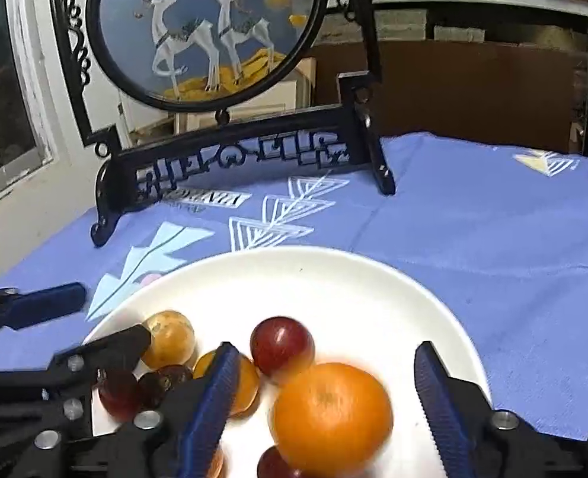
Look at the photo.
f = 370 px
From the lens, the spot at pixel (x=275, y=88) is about 118.4cm away.
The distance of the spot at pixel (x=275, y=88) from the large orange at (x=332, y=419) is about 121.8cm.
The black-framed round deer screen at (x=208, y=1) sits 36.1cm from the camera.
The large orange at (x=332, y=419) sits 11.8cm from the camera.
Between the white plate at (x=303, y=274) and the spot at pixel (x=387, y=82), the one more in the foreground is the white plate at (x=303, y=274).
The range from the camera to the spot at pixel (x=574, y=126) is 78.0cm.
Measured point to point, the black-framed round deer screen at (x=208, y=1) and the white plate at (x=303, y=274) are 34.2cm apart.
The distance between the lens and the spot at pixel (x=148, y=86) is 41.1cm.
